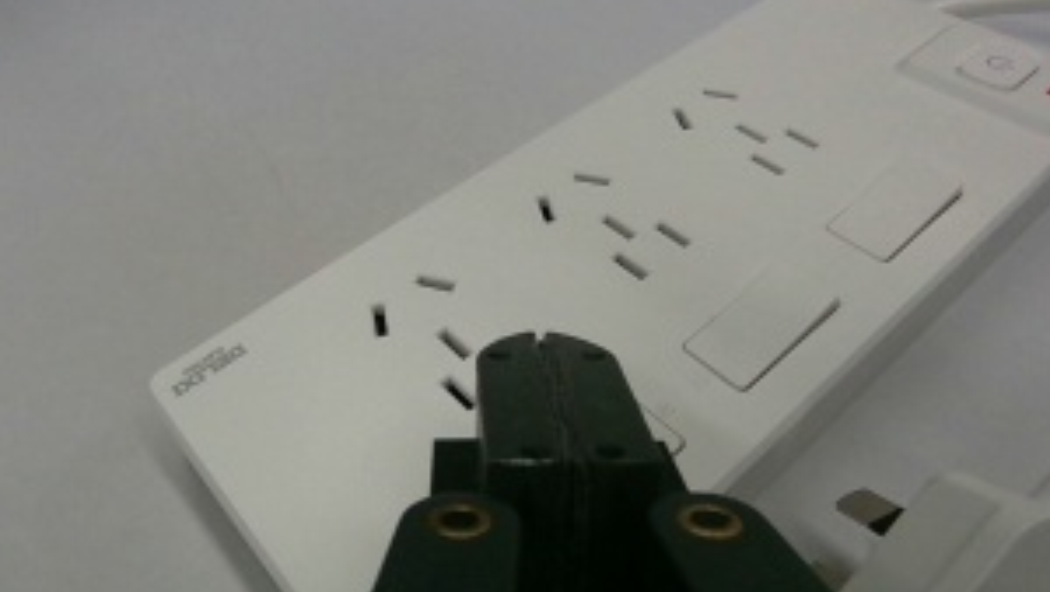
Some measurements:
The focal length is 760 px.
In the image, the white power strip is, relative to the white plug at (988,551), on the left.
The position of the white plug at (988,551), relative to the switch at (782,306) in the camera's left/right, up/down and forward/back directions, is 0.008 m to the right, 0.033 m down and 0.045 m back.
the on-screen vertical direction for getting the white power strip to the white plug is down
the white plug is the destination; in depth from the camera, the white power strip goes closer
